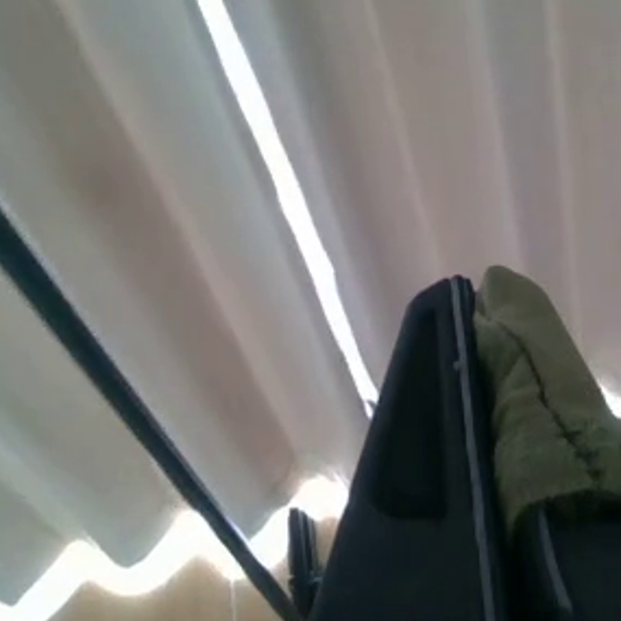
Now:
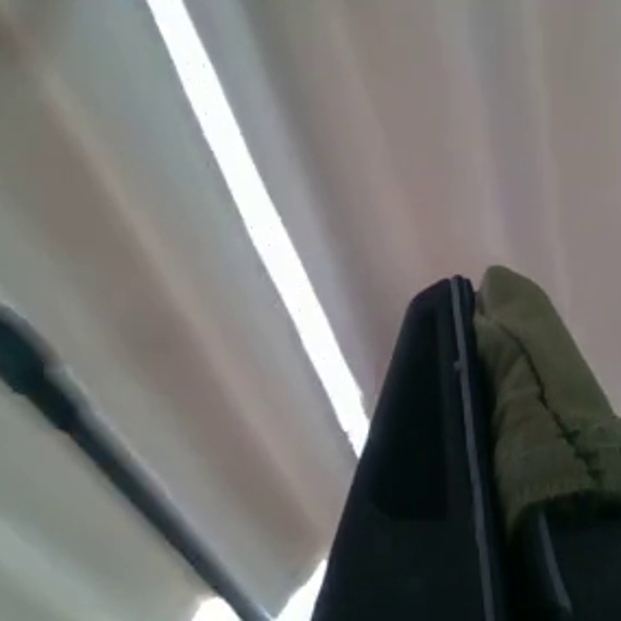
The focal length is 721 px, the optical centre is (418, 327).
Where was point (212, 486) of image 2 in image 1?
[179, 375]
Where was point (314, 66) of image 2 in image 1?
out of view
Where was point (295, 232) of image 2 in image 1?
[256, 61]
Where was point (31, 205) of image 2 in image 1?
out of view
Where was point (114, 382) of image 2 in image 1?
[67, 233]
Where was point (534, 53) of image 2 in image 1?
out of view
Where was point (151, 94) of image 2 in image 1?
out of view
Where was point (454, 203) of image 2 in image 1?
[437, 53]
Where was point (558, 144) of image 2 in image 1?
out of view
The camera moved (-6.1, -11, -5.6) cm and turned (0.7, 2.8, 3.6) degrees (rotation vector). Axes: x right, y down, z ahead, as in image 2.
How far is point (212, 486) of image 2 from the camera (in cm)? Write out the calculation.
Match in image 1: (179, 375)
Lens distortion: small
With the camera's turn undone = (179, 375) rotated by (-0.7, -2.8, -3.6) degrees = (143, 401)
Disparity in y = 401 - 486 = -85 px
Pixels from centre = 401 - 327 = 74 px
Depth = (focal length · move down - pixels from centre · move ahead) / disparity = (721 · (-11) - 74 · (-5.6)) / (-85) = (-7931 - (-414.4)) / (-85) = -7516.6 / (-85) = 88.4 cm
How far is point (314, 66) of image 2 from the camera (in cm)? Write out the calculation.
Match in image 1: out of view, so can't triangulate
Estimated depth ≈ 54.9 cm
